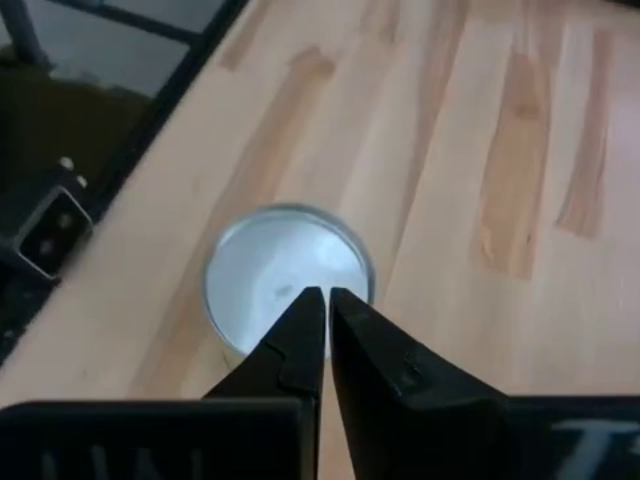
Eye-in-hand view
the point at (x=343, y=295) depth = 3.9 in
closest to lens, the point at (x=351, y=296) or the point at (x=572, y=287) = the point at (x=351, y=296)
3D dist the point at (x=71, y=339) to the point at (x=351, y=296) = 7.9 in
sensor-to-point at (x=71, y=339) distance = 9.1 in
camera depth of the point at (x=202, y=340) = 9.5 in
